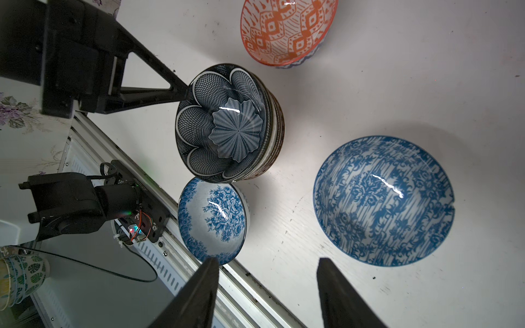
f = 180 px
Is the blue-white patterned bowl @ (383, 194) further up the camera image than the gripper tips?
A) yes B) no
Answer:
A
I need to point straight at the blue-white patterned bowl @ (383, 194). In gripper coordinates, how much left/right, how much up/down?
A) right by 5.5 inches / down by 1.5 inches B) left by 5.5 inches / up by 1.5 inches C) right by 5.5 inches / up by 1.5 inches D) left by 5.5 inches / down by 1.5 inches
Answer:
A
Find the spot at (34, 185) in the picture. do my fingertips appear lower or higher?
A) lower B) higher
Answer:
A
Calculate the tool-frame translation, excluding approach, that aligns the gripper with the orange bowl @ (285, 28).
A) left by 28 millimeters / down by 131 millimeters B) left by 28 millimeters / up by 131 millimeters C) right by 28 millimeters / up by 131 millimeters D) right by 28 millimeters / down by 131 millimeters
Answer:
C
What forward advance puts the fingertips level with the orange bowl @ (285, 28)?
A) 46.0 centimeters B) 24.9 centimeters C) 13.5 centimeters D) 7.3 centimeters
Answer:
B
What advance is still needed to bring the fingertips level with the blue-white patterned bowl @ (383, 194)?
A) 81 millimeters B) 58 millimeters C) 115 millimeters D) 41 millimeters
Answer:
C
